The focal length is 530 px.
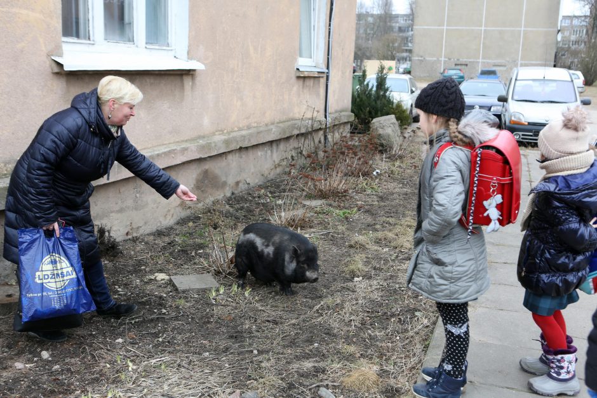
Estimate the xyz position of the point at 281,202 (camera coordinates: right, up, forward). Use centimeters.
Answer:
(-23, -5, 730)

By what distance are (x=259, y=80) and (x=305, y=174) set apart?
63.1 inches

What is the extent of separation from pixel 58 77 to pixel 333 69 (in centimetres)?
688

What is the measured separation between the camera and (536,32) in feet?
175

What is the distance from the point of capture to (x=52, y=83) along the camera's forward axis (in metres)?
4.44

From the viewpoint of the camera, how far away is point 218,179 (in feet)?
23.2

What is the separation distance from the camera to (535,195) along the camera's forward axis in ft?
10.2

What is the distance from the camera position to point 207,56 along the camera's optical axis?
21.4 feet

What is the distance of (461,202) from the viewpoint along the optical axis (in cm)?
277

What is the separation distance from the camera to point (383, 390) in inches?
129

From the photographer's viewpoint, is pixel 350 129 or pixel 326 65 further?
pixel 350 129

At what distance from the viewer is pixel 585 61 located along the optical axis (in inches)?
1785

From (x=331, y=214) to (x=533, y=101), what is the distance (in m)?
9.67

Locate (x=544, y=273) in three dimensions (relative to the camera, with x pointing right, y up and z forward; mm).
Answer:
(1401, -427, 3041)

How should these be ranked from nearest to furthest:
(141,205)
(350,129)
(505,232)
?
(141,205), (505,232), (350,129)

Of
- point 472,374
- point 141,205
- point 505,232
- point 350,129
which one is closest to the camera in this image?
point 472,374

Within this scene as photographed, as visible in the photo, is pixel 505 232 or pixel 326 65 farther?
pixel 326 65

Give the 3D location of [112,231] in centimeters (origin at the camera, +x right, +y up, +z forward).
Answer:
(-188, -33, 539)

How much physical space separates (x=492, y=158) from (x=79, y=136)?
2.40 m

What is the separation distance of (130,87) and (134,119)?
2.05 m

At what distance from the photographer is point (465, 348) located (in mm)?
2979

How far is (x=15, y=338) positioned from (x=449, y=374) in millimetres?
2788

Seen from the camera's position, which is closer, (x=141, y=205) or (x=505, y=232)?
(x=141, y=205)
